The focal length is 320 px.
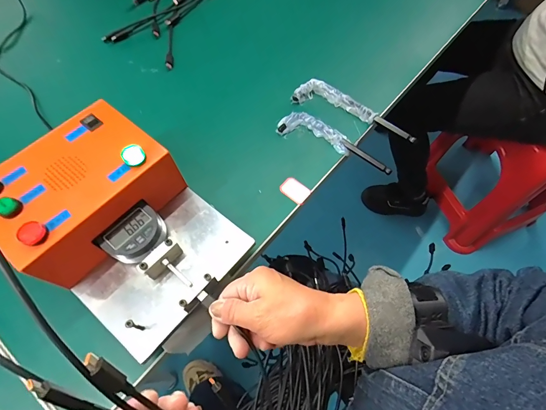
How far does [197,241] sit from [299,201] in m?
0.125

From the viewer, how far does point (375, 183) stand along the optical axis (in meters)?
1.133

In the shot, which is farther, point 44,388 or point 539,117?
point 539,117

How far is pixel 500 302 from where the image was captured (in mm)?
265

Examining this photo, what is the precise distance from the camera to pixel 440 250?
48.00 inches

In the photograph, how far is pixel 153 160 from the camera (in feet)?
1.036

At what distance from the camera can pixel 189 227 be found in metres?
0.354

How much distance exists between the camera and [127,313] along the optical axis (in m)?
0.313

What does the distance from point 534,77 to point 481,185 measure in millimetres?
750

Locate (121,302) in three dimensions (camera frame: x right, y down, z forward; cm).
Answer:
(-14.1, 9.2, 31.7)

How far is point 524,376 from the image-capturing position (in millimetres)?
167

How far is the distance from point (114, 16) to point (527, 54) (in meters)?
0.834

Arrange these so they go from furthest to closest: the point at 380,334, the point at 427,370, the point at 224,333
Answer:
the point at 224,333 → the point at 380,334 → the point at 427,370

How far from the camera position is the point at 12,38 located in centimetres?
54.5

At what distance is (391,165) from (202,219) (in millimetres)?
811

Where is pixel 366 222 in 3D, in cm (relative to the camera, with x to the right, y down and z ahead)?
(37.3, 6.9, 123.0)

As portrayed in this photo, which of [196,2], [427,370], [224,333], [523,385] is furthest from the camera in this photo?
[196,2]

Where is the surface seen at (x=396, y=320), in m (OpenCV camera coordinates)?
(0.105, 0.098, 0.260)

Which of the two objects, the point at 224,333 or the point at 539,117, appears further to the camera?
the point at 539,117

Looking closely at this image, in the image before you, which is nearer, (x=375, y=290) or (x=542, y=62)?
(x=375, y=290)

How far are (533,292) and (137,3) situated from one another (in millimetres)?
694

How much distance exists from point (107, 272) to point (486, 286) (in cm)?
36.2

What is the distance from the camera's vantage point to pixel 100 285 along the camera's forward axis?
12.88 inches
